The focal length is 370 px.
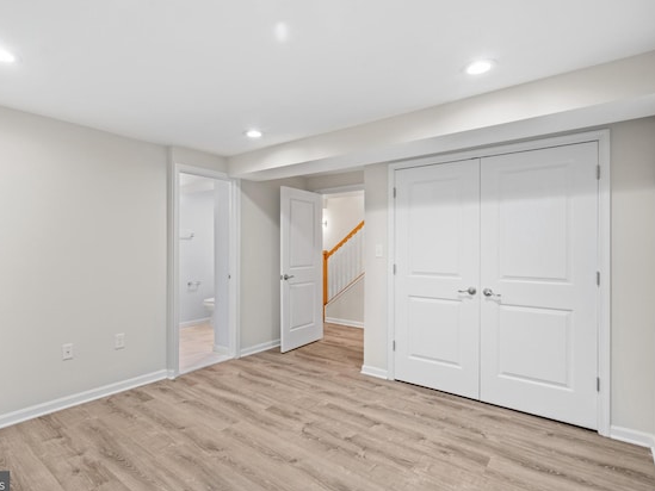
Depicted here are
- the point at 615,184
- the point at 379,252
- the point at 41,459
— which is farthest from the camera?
the point at 379,252

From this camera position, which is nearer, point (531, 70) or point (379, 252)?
point (531, 70)

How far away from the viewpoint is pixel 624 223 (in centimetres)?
255

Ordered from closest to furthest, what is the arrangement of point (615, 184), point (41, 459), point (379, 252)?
point (41, 459)
point (615, 184)
point (379, 252)

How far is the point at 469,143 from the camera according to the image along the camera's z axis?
9.30 feet

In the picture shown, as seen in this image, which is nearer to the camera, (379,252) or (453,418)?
(453,418)

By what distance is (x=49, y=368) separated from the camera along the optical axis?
2.81 m

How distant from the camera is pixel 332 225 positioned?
7540mm

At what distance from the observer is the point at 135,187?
133 inches

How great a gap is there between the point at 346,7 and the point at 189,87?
4.01 feet

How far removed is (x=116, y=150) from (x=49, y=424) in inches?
88.8

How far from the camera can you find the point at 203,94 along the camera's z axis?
2455 mm

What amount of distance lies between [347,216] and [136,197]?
178 inches

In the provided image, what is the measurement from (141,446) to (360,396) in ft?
5.67

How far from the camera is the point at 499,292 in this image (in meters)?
3.05

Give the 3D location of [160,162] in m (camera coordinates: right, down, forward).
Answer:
(-1.66, -0.82, 3.59)

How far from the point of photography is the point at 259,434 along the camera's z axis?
8.29 feet

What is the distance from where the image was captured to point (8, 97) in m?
2.41

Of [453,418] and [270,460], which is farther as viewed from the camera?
[453,418]

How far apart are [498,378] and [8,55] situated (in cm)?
388

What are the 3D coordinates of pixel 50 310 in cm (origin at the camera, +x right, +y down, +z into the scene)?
(-219, 51, 283)

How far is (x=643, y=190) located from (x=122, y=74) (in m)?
3.33

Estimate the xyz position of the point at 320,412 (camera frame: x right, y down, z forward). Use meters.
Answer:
(-0.06, 1.30, 2.88)
